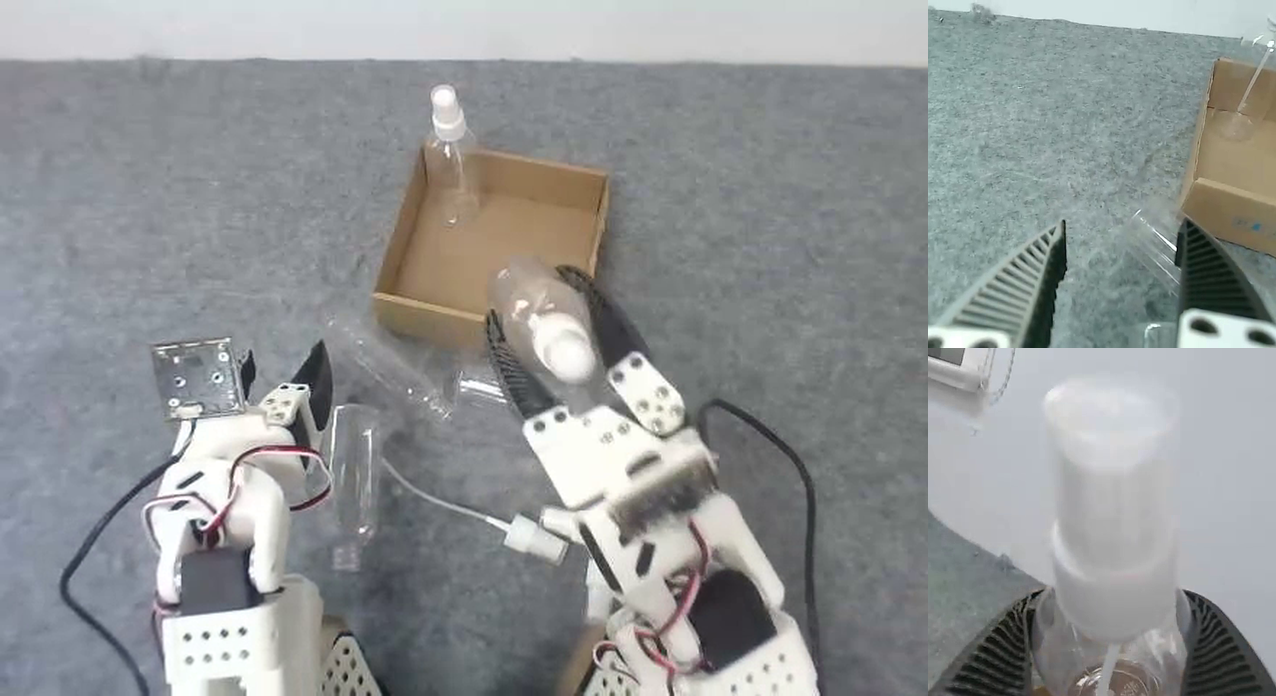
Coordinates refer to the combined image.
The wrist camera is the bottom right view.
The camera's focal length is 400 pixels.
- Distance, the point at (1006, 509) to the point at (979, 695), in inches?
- Looks like 27.5 inches.
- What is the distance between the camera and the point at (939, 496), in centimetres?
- Looks like 87.5 centimetres.
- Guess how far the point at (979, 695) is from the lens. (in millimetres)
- It's roughly 86 millimetres from the lens.
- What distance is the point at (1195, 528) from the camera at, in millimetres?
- The point at (1195, 528) sits about 557 millimetres away.
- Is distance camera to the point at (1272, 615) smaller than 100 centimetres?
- Yep.
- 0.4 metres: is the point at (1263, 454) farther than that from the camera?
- Yep.
